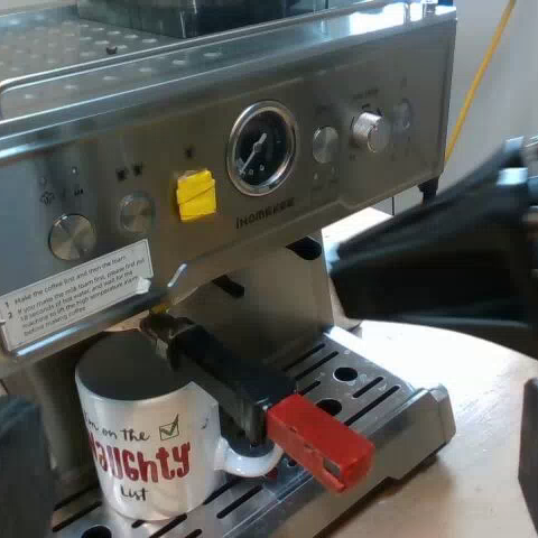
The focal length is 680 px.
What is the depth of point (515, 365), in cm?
62.6
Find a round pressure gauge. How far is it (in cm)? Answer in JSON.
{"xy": [261, 147], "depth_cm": 32.9}
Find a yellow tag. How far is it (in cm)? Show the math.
Position in the image: (195, 194)
Edge pixels: (193, 172), (200, 218)
Size in the image = sqrt((200 - 193)^2 + (218 - 172)^2) = 47 px
True size: about 2.2 cm
Distance from the camera = focal length * true size / size in the image = 680 * 2.2 / 47 = 31.8 cm
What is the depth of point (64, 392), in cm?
43.2
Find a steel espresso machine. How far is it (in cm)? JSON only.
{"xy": [35, 213], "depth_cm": 25.8}
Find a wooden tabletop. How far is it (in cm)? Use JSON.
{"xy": [483, 392], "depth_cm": 59.6}
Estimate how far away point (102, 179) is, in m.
0.27
